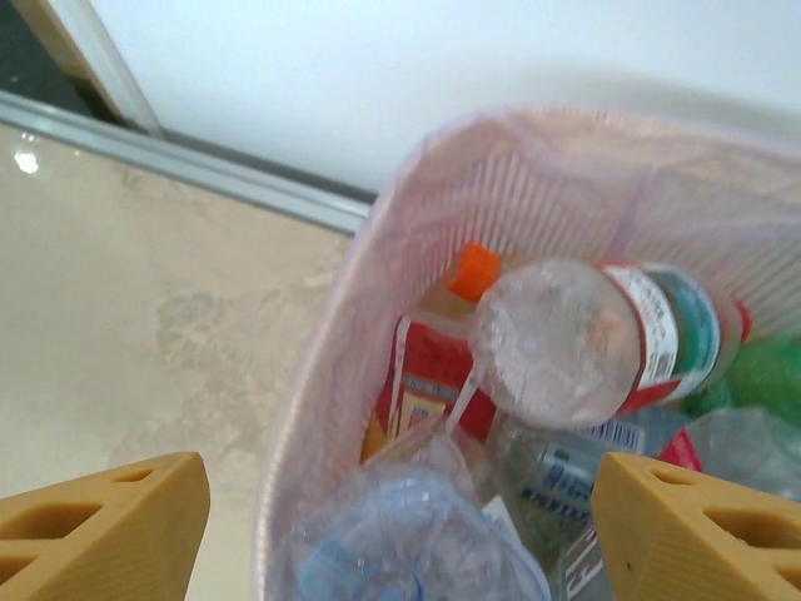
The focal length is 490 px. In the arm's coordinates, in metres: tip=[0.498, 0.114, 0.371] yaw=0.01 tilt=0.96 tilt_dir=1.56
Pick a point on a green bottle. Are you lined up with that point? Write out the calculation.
Green bottle: pixel (764, 376)
Where the gripper would land if lowered straight down: (391, 542)
Offset right in the image ≈ 0.170 m
Offset up in the image ≈ 0.061 m
Image right, in the arm's axes = (cos(yaw), sin(yaw)) = (cos(0.01), sin(0.01)) = (1.000, 0.010)
Image up, in the arm's axes = (-sin(yaw), cos(yaw)) = (-0.010, 1.000)
Move = offset right × image right + offset up × image up = 0.170 × (1.000, 0.010) + 0.061 × (-0.010, 1.000) = (0.169, 0.063) m
New position = tip + move = (0.498, 0.114) + (0.169, 0.063) = (0.667, 0.177) m
Distance to move = √(0.169² + 0.063²) = 0.180 m
Lined up (within 0.02 m)? 0.180 ≥ 0.02, so no
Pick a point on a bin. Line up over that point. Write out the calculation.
Bin: pixel (538, 182)
Where the gripper would land if lowered straight down: (391, 542)
Offset right in the image ≈ 0.068 m
Offset up in the image ≈ 0.149 m
Image right, in the arm's axes = (cos(yaw), sin(yaw)) = (cos(0.01), sin(0.01)) = (1.000, 0.010)
Image up, in the arm's axes = (-sin(yaw), cos(yaw)) = (-0.010, 1.000)
Move = offset right × image right + offset up × image up = 0.068 × (1.000, 0.010) + 0.149 × (-0.010, 1.000) = (0.067, 0.150) m
New position = tip + move = (0.498, 0.114) + (0.067, 0.150) = (0.565, 0.264) m
Distance to move = √(0.067² + 0.150²) = 0.164 m
Lined up before the move (within 0.02 m)? 0.164 ≥ 0.02, so no
